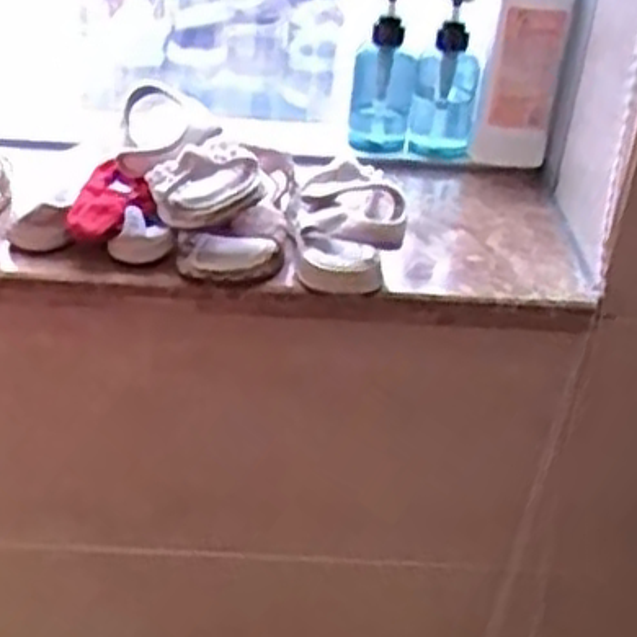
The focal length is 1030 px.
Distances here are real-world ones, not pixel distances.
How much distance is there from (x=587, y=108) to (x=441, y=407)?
0.847ft

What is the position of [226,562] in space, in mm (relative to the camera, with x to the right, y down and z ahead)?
(-90, 238, 988)

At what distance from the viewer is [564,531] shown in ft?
3.298

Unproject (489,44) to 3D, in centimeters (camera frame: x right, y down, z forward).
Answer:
(13.6, -21.8, 84.6)

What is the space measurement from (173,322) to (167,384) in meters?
0.070

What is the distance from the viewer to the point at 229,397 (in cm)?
85.9

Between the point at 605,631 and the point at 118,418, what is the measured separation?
523 mm

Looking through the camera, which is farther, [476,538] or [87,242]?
[476,538]

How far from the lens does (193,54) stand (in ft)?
3.824

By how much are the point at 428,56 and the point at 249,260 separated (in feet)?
0.836

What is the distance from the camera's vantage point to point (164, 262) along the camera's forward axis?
30.92 inches

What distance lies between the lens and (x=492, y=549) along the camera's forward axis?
3.233ft

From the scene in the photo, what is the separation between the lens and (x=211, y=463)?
2.944 feet

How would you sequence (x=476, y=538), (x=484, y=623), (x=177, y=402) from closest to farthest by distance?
(x=177, y=402) → (x=476, y=538) → (x=484, y=623)

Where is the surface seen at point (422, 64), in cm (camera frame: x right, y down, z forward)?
(8.9, -21.9, 90.9)

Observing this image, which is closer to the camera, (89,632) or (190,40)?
(89,632)

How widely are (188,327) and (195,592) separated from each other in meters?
0.312

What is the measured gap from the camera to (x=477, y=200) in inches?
36.33

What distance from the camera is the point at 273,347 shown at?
823 mm

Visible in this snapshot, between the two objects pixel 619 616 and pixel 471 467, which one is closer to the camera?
pixel 471 467

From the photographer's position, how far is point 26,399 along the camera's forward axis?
0.880 m

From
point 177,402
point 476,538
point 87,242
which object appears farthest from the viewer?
point 476,538

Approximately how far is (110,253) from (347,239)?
0.179m
